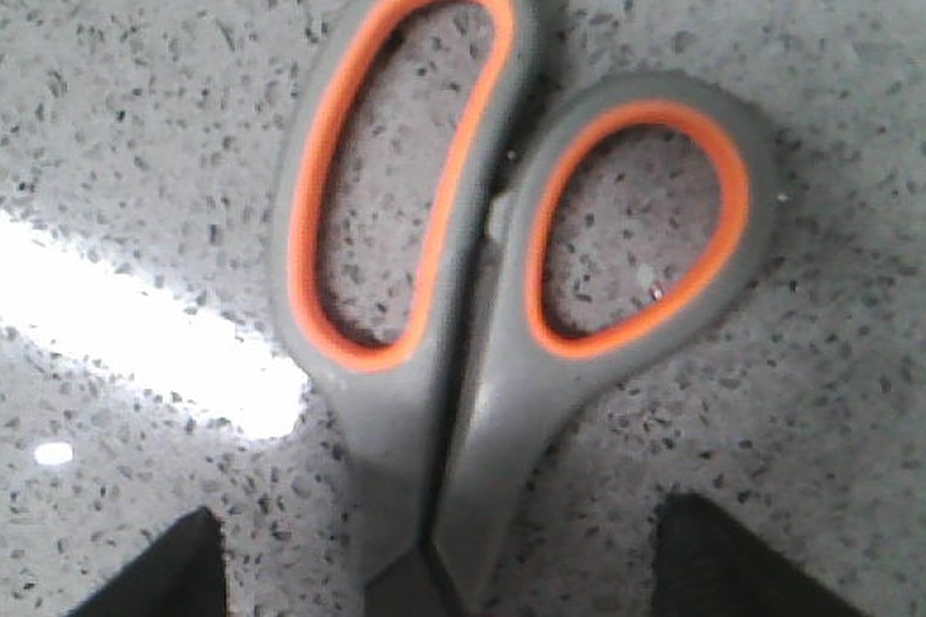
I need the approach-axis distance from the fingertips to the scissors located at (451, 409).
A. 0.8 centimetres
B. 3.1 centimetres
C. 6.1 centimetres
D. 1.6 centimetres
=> B
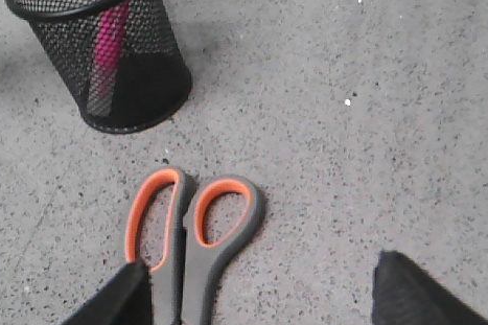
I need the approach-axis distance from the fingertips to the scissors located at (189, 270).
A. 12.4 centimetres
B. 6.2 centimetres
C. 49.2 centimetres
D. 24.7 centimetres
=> A
